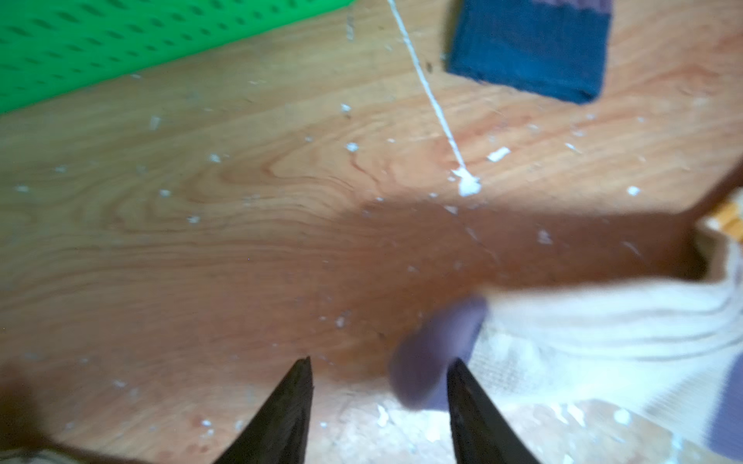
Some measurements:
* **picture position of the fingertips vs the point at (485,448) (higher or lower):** higher
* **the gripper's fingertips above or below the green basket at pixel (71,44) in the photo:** below
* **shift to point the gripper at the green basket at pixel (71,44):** left by 10 cm and up by 10 cm
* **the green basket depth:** 9 cm
